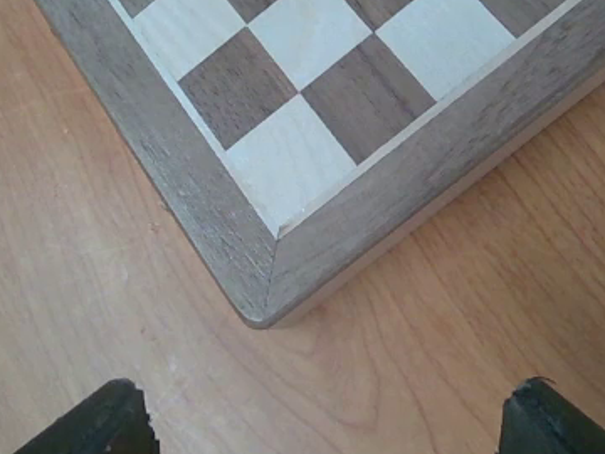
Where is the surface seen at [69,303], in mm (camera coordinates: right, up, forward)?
(-84, -27, 242)

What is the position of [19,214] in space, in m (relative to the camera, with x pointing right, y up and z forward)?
(-0.108, 0.005, 0.252)

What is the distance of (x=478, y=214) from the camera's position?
0.21 m

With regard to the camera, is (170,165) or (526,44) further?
(170,165)

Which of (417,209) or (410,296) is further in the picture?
(410,296)

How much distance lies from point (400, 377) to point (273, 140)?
8.4 cm

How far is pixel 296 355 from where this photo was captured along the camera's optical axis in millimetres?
218

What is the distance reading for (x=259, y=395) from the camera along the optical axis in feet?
0.72

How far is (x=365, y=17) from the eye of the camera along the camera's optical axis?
7.95 inches

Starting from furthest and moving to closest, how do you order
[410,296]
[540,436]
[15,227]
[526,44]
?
[15,227], [410,296], [526,44], [540,436]

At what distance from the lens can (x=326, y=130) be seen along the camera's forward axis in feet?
0.66

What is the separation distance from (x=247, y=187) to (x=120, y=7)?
0.270ft

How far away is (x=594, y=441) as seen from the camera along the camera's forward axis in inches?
2.78

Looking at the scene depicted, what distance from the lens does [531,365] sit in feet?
0.66

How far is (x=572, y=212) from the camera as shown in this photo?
20.3cm

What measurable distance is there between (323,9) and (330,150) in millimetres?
47

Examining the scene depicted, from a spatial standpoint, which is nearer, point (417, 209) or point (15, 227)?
point (417, 209)

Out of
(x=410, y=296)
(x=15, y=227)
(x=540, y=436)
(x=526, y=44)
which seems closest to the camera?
(x=540, y=436)

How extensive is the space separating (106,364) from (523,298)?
0.467 ft

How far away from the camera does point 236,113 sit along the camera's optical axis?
8.22 inches

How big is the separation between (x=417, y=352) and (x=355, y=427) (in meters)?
0.03

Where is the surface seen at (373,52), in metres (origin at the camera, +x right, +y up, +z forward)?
(0.022, 0.054, 0.200)

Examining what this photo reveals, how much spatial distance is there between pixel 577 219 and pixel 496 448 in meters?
0.07
